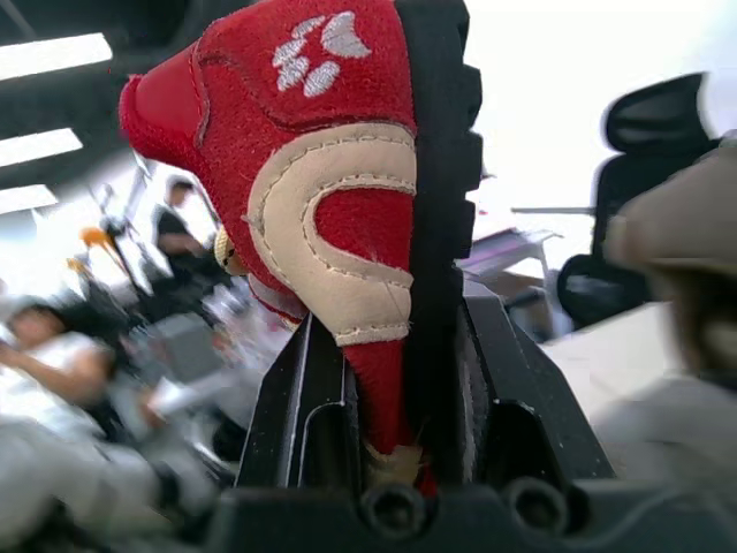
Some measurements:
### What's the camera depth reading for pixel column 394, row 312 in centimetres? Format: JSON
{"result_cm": 6.7}

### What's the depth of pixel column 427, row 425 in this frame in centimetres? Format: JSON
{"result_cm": 8.0}

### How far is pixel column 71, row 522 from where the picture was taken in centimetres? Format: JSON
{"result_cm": 25.7}

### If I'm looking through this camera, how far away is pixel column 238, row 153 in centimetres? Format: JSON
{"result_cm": 6.8}

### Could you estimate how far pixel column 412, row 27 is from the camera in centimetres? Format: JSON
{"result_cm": 6.9}

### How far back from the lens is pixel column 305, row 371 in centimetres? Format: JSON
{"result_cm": 6.4}

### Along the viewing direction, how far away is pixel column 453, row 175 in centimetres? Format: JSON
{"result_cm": 7.2}

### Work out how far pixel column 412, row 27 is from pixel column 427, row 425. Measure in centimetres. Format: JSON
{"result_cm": 6.6}

